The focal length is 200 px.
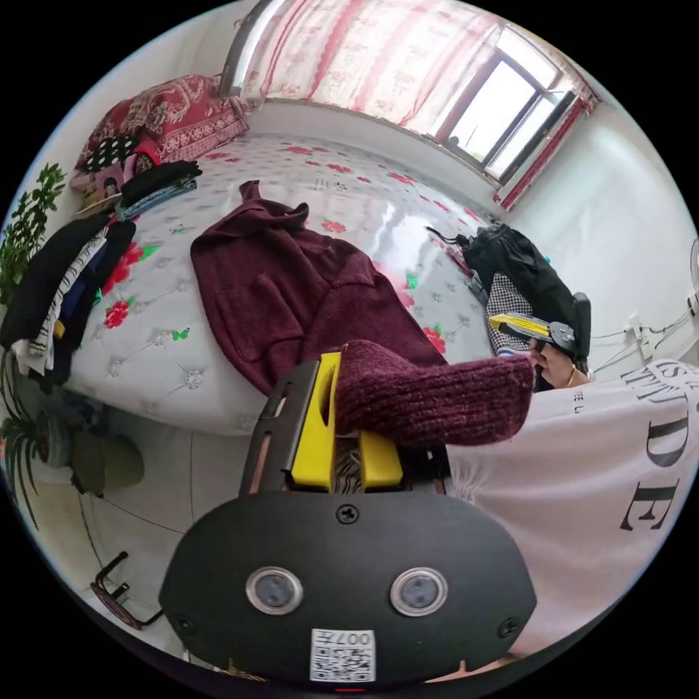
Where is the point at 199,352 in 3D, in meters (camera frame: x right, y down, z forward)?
(-0.244, -0.006, 0.275)

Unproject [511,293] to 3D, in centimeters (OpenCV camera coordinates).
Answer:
(51.6, -20.3, 52.5)

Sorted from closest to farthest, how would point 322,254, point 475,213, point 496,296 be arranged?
point 322,254, point 496,296, point 475,213

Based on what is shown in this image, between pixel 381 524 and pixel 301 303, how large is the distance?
0.36 meters

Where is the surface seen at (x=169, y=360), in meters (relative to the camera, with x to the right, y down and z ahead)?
(-0.293, 0.007, 0.250)

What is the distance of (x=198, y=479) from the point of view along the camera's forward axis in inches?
25.74

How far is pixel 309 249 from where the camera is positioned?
0.42 meters

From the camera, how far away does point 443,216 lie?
3.013 feet

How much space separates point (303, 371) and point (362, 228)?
0.62 m

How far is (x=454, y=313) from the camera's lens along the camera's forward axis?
0.52 meters

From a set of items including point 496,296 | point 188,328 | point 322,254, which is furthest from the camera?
point 496,296

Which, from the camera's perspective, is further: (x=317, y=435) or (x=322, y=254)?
(x=322, y=254)

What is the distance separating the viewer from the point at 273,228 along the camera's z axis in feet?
1.32

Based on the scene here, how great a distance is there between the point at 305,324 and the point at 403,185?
124.5 cm

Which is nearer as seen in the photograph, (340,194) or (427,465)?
(427,465)

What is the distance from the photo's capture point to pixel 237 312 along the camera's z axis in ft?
1.04

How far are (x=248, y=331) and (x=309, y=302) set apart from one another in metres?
0.12

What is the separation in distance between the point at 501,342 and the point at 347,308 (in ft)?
1.47

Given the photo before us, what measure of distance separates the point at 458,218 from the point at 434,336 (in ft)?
3.67

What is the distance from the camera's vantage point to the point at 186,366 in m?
0.26

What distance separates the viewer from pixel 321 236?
453mm

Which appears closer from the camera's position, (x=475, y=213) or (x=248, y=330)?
(x=248, y=330)

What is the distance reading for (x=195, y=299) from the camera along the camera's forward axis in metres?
0.31
